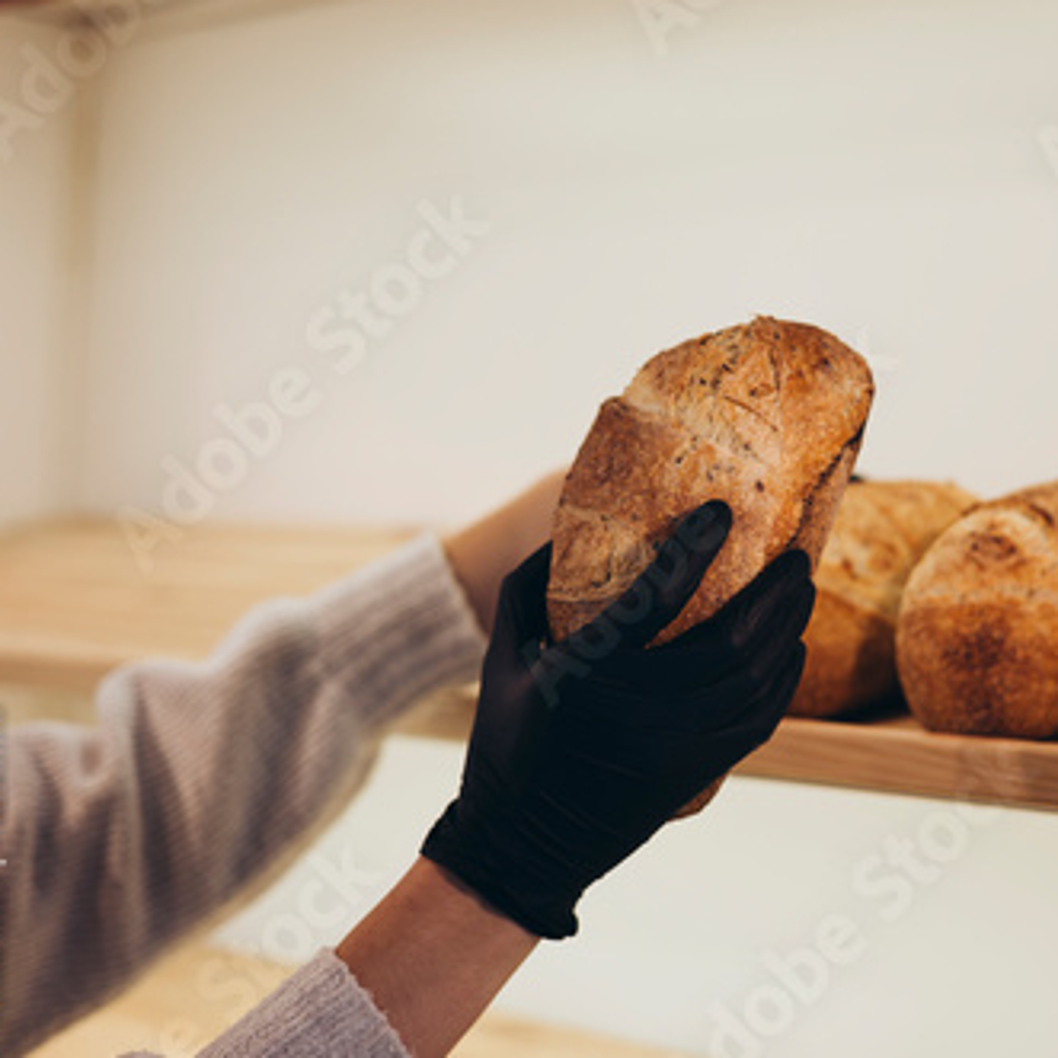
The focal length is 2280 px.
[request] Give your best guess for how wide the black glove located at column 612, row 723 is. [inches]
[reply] Approximately 4 in.
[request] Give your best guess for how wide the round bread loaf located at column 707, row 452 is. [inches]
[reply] Approximately 4 in.
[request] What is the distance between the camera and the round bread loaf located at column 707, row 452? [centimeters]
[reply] Approximately 95 cm.
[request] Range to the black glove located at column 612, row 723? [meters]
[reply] Approximately 0.92 m.
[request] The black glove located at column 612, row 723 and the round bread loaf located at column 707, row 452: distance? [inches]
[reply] Approximately 5 in.
